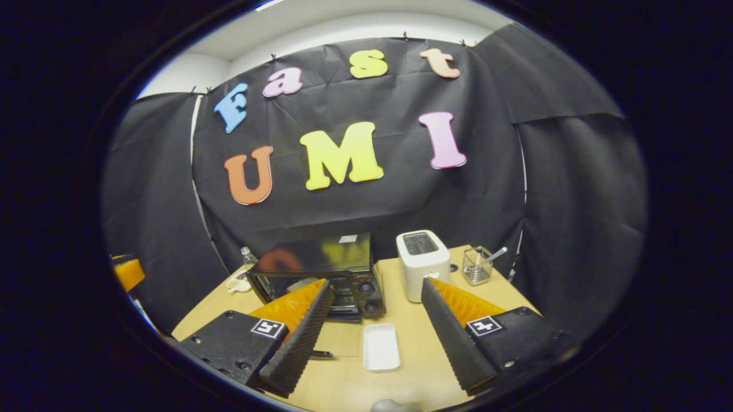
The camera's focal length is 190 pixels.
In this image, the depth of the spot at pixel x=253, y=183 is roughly 78.0 cm.
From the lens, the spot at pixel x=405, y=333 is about 33.4 cm away.
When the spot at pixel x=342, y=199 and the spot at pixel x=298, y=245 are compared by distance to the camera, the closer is the spot at pixel x=298, y=245.
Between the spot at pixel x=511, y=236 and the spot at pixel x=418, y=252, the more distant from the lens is the spot at pixel x=511, y=236.
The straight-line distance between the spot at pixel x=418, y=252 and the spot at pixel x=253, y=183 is 82.3 cm.
